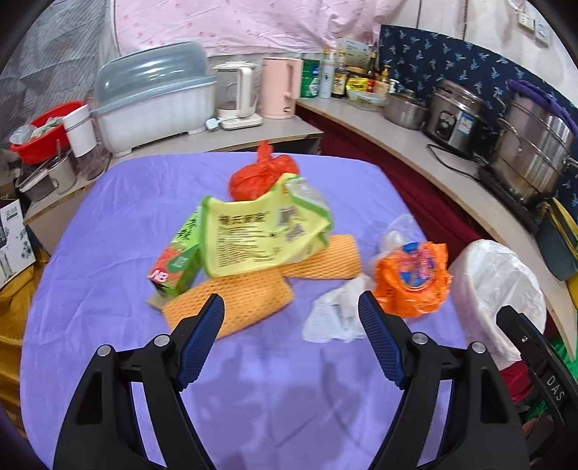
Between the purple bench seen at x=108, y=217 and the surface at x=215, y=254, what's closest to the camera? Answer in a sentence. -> The surface at x=215, y=254 is nearer the lens.
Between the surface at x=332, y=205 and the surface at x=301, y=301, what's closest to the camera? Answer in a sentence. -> The surface at x=301, y=301 is nearer the lens.
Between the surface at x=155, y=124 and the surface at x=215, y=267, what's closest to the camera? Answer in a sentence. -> The surface at x=215, y=267 is nearer the lens.
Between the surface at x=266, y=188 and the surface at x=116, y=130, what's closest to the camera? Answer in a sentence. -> The surface at x=266, y=188 is nearer the lens.
